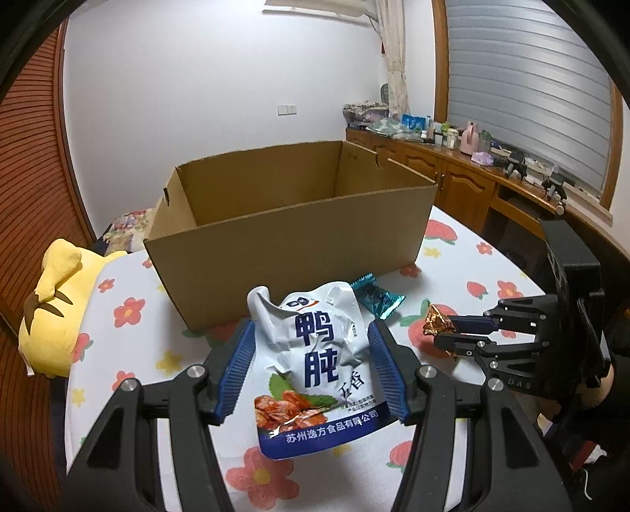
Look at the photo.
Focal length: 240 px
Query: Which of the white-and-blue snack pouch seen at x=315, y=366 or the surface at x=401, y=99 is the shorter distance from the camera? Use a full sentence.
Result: Between the white-and-blue snack pouch seen at x=315, y=366 and the surface at x=401, y=99, the one closer to the camera is the white-and-blue snack pouch seen at x=315, y=366.
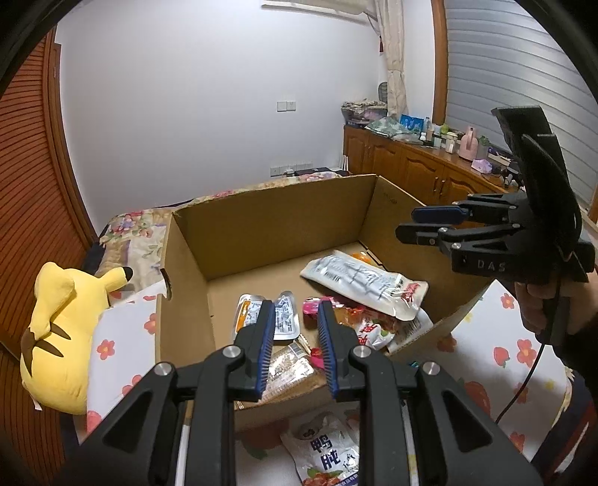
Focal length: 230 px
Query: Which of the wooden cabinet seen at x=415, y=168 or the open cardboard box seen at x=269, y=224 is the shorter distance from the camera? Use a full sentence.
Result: Between the wooden cabinet seen at x=415, y=168 and the open cardboard box seen at x=269, y=224, the one closer to the camera is the open cardboard box.
